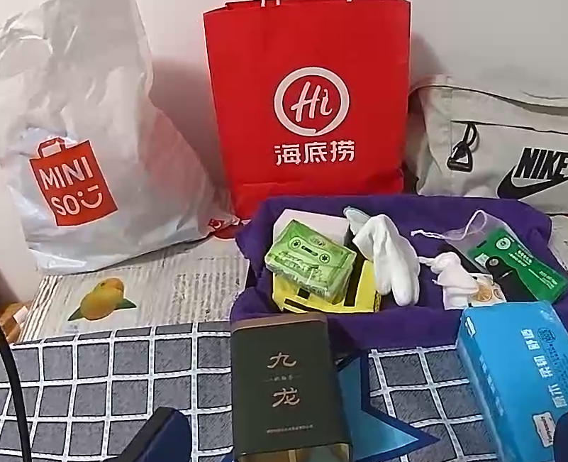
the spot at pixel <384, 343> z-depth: 38.0 cm
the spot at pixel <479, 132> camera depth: 51.1 cm
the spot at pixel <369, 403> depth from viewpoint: 34.0 cm
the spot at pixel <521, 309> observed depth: 33.1 cm
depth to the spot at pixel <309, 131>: 51.3 cm
